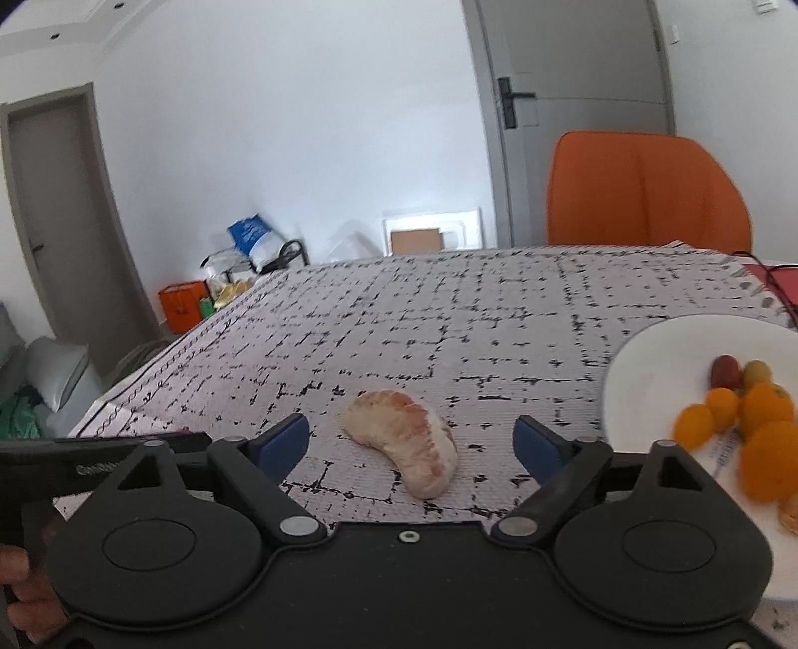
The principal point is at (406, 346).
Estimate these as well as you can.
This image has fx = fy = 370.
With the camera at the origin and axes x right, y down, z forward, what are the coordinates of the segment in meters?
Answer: (-0.003, 0.059, 0.197)
